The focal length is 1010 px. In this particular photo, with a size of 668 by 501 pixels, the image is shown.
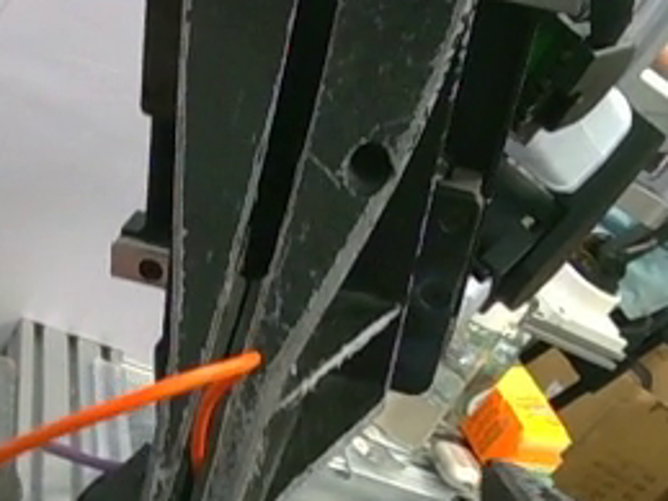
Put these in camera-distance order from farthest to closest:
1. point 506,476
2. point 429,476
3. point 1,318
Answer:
point 429,476 > point 1,318 > point 506,476

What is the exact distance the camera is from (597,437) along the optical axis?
271.2 centimetres

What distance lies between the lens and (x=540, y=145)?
0.50m

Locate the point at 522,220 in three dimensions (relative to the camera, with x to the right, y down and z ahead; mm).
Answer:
(101, -15, 559)

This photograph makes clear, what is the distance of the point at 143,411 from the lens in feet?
2.55

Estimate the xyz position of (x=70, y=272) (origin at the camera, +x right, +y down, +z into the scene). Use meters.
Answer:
(-0.207, 0.017, 0.784)

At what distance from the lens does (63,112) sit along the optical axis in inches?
28.14

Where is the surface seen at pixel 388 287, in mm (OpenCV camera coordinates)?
(11, 8, 203)

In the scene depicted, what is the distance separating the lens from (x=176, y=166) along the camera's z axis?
0.17m

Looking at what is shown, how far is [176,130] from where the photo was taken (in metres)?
0.18

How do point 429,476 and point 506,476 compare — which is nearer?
point 506,476

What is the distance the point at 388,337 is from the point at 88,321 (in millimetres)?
645

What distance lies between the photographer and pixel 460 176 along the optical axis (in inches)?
7.99

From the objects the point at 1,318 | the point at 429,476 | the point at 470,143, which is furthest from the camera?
the point at 429,476

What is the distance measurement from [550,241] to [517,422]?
19.78 inches

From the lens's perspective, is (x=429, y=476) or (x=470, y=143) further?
(x=429, y=476)

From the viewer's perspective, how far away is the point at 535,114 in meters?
0.32

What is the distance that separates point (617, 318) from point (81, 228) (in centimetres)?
117.5

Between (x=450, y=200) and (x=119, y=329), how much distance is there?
666 millimetres

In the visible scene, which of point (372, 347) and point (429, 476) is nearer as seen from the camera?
point (372, 347)

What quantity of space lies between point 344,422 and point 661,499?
2968 mm

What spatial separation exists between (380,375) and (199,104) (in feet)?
0.23

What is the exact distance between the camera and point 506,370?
1050 mm
